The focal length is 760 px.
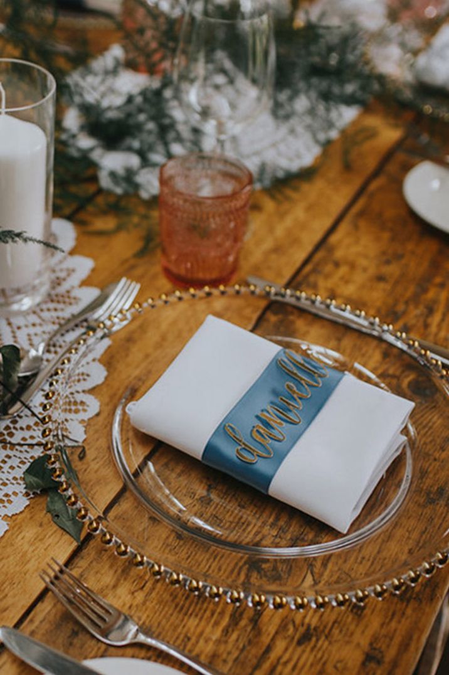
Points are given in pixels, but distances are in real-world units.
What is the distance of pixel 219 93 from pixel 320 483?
0.59m

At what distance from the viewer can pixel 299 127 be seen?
121 cm

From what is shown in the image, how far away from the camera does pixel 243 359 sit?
0.69 m

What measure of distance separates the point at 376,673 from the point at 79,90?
869 millimetres

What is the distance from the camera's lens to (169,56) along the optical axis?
1154mm

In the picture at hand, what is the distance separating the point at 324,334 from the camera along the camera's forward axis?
787mm

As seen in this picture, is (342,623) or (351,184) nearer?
(342,623)

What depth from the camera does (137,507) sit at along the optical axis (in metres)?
0.59

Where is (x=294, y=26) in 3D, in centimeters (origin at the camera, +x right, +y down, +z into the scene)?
(11, -51, 124)

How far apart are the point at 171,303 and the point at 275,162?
0.41m

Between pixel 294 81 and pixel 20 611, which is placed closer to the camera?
pixel 20 611

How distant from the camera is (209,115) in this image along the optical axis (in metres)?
1.00

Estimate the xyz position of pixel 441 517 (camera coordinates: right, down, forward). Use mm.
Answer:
(171, 142, 600)

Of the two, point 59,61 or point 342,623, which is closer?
point 342,623

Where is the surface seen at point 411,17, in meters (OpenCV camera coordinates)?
(0.35, -0.60, 1.43)

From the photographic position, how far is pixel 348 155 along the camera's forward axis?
118 cm

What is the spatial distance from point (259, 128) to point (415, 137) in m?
0.26

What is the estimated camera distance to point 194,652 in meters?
0.53

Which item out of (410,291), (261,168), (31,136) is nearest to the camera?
(31,136)

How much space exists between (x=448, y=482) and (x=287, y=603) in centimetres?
18

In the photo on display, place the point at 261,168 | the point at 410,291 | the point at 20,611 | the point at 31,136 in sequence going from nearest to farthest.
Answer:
the point at 20,611 → the point at 31,136 → the point at 410,291 → the point at 261,168

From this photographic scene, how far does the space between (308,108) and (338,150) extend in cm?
11

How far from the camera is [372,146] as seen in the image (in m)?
1.21
